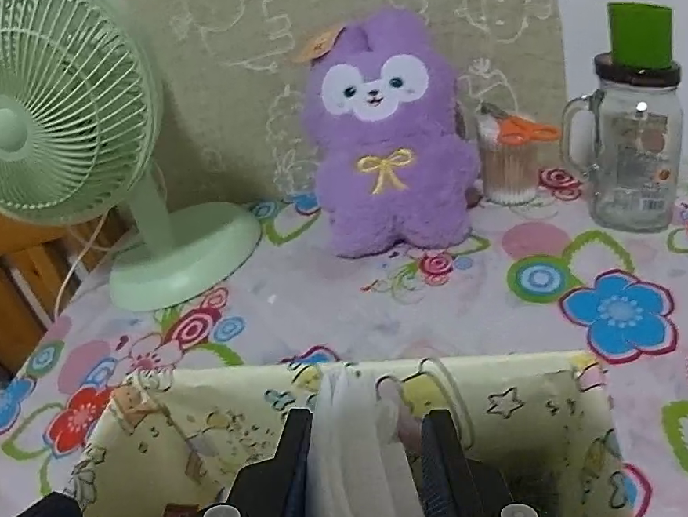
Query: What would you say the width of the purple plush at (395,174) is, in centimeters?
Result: 11.6 centimeters, roughly.
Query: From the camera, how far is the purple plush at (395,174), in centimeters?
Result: The depth is 36.8 centimeters.
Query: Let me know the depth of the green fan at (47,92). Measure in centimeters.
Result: About 25.0 centimeters from the camera.
